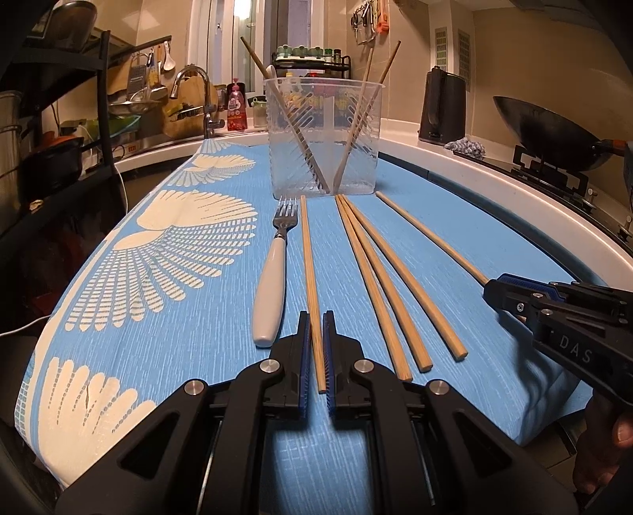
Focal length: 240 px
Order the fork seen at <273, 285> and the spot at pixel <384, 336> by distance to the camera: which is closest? spot at pixel <384, 336>
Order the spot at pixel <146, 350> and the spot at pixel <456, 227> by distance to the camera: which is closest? spot at pixel <146, 350>
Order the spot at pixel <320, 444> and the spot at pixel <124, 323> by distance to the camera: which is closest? spot at pixel <320, 444>
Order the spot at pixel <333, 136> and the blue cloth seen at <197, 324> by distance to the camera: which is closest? blue cloth seen at <197, 324>
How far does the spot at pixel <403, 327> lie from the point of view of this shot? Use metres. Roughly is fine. 0.12
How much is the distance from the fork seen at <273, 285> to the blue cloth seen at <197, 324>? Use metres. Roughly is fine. 0.05
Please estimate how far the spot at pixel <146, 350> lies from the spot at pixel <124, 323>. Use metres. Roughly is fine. 0.03
